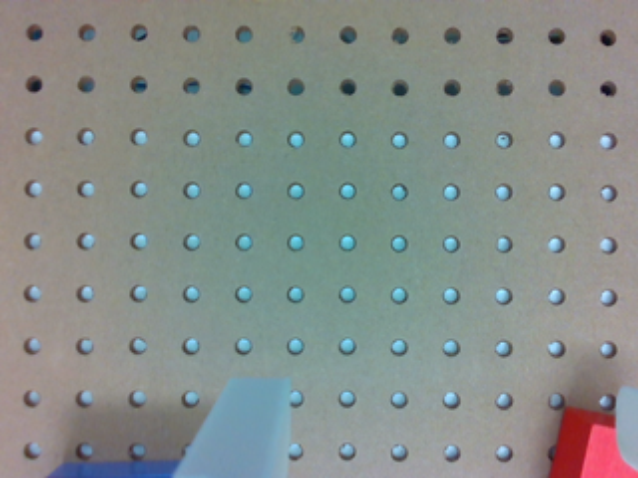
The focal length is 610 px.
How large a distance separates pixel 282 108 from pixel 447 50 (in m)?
0.09

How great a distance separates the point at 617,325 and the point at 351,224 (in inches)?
5.42

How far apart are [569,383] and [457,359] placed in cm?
5.5

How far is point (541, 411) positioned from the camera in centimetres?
29.9

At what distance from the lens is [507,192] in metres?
0.30

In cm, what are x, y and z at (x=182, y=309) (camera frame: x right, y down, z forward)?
(-6.7, 3.5, 29.9)

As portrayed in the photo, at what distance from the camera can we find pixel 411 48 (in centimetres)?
29.9

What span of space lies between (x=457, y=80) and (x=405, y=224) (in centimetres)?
7.4

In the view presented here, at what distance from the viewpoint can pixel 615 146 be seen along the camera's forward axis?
0.30 meters

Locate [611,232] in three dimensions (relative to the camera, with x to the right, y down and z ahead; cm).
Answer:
(14.1, -0.3, 29.9)

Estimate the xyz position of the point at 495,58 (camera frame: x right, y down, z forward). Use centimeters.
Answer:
(8.5, -8.7, 29.9)

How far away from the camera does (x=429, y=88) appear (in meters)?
0.30

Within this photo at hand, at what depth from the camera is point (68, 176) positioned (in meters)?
0.30

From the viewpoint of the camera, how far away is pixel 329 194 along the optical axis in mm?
299

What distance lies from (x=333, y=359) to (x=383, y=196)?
0.08 m

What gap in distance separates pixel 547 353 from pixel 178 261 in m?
0.18

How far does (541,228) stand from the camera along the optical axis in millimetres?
299

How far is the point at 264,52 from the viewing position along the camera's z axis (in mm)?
299
